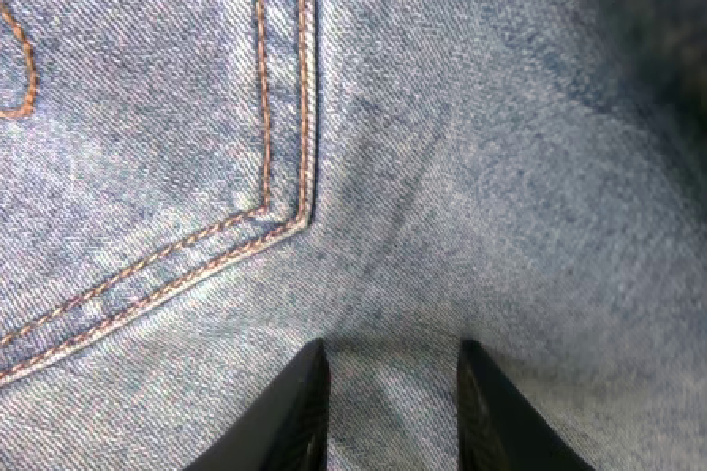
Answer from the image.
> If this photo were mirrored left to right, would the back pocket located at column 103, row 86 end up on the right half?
yes
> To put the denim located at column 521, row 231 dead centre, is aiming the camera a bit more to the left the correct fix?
no
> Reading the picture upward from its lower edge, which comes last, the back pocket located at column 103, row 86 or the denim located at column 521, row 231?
the back pocket
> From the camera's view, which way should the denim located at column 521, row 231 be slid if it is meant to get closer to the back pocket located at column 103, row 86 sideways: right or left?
left
